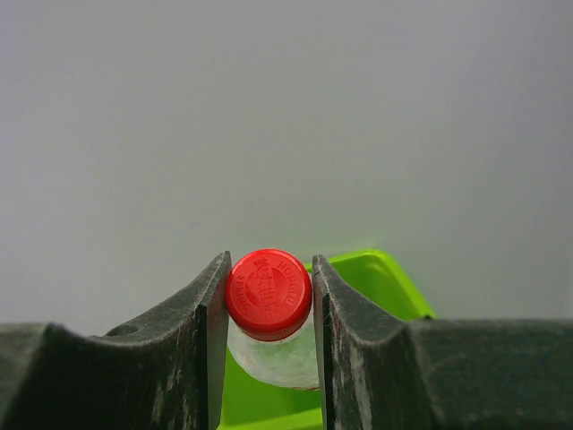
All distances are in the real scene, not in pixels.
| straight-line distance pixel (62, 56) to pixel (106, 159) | 0.157 m |
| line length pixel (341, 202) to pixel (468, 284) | 0.294 m |
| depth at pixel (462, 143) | 0.557 m |
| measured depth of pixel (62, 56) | 0.507 m |
